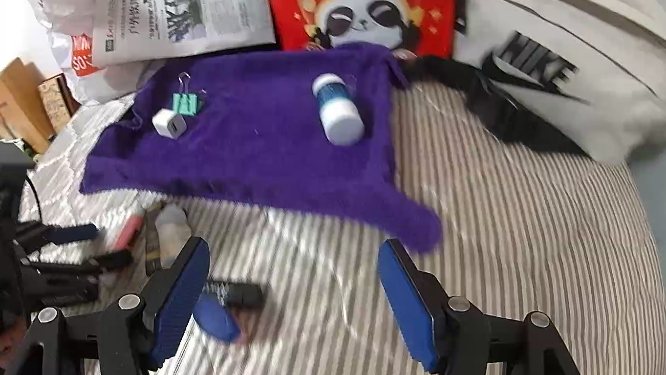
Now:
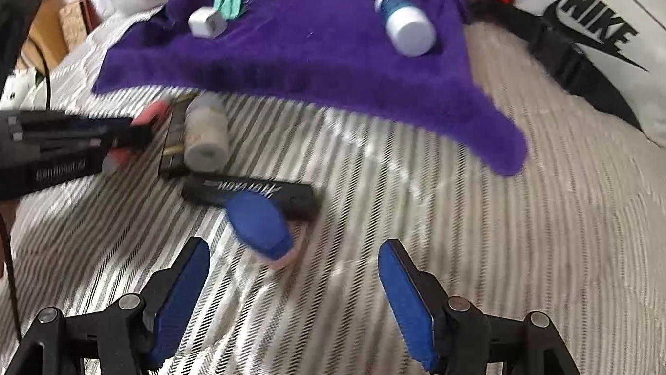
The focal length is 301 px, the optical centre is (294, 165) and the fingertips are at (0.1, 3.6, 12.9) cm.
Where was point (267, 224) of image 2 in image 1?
[224, 320]
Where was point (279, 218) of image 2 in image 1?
[233, 315]
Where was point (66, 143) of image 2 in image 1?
[67, 278]
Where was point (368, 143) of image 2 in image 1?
[302, 239]
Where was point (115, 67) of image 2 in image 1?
[96, 174]
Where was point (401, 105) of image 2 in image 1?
[327, 206]
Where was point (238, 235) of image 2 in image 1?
[203, 328]
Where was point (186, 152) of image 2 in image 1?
[161, 261]
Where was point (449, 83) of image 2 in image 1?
[363, 187]
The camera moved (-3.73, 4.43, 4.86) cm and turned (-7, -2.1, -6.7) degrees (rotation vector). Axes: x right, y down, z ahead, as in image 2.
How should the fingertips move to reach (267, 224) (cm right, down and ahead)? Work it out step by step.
Match in image 1: (224, 320)
Lens distortion: too large to triangulate
Estimated depth: about 12.6 cm
Right of the camera = (x - centre x) * depth / focal length = (267 - 294) * 12.6 / 301 = -1.1 cm
Down from the camera = (y - centre y) * depth / focal length = (224 - 165) * 12.6 / 301 = 2.5 cm
Offset = (right, down, depth) - fingertips = (-1.1, 2.5, 12.6) - (0.1, 3.6, 12.9) = (-1.2, -1.1, -0.3) cm
Would the fingertips close on that exact spot? maybe
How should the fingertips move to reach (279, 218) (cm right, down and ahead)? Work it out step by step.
Match in image 1: (233, 315)
Lens distortion: too large to triangulate
Estimated depth: about 12.7 cm
Right of the camera = (x - centre x) * depth / focal length = (279 - 294) * 12.7 / 301 = -0.6 cm
Down from the camera = (y - centre y) * depth / focal length = (218 - 165) * 12.7 / 301 = 2.2 cm
Offset = (right, down, depth) - fingertips = (-0.6, 2.2, 12.7) - (0.1, 3.6, 12.9) = (-0.7, -1.4, -0.2) cm
Would the fingertips close on that exact spot? maybe
